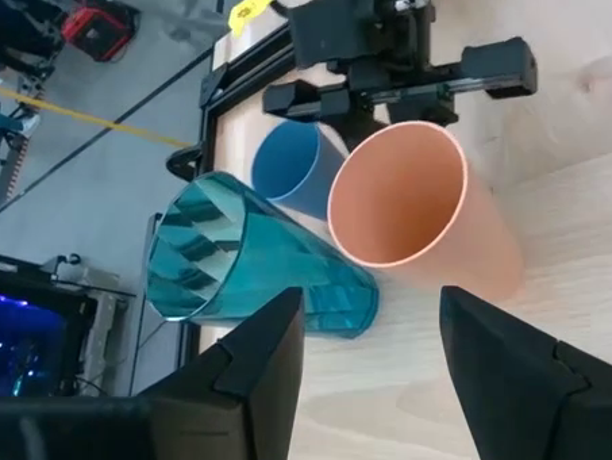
Is the blue cup at x=299, y=160 a place that the orange cup at x=416, y=223 reaches by moving closer to the camera or farther from the camera?
farther
are the fingers sitting to the left of the orange cup at x=416, y=223?
Yes
Which side of the blue cup at x=299, y=160 are the gripper jaws on in the image, right or left?
right
